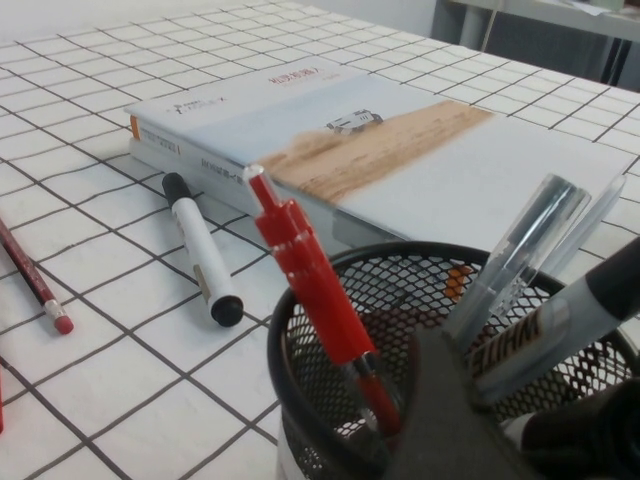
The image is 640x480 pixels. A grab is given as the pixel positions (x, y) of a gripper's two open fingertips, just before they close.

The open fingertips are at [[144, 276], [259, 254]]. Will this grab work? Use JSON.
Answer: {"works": true}

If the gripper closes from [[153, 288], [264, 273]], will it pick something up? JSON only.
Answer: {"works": true}

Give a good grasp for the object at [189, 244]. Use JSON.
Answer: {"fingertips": [[168, 268], [238, 258]]}

